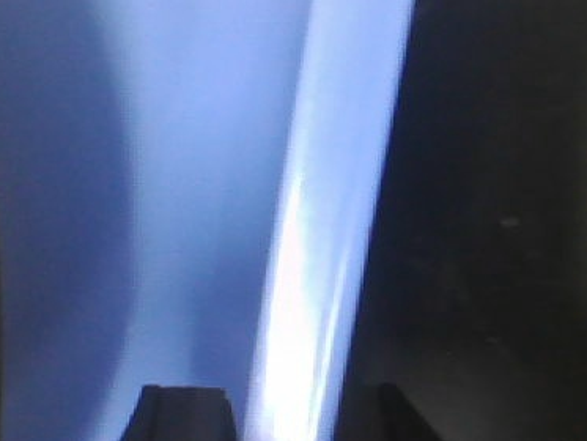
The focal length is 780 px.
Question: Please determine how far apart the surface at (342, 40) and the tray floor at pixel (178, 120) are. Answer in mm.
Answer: 56

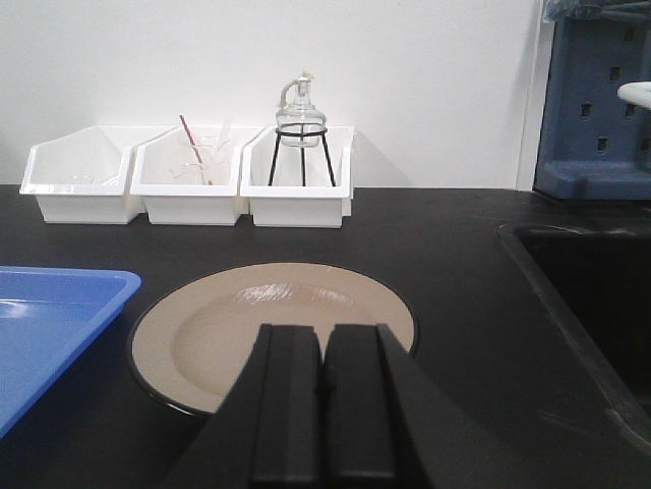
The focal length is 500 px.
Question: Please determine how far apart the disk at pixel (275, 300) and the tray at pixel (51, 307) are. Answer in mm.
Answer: 242

